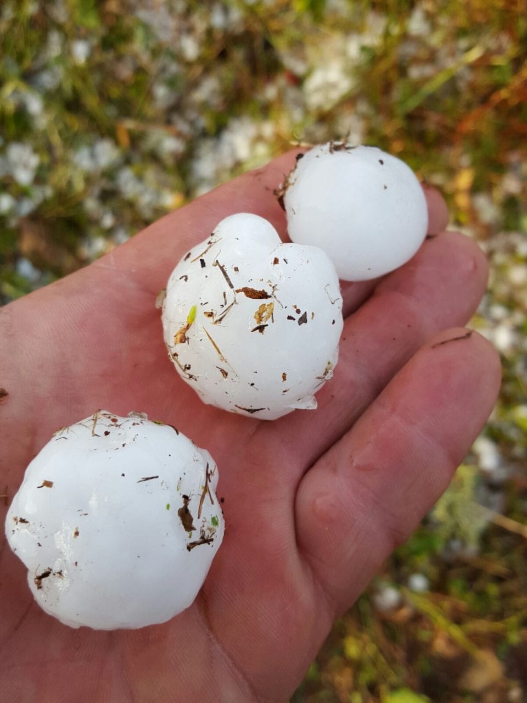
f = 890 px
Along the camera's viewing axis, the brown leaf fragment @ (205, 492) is 6.9 in out.
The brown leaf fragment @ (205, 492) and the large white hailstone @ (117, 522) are 0.8 in apart.
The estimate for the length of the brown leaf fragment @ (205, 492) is 0.4 in.
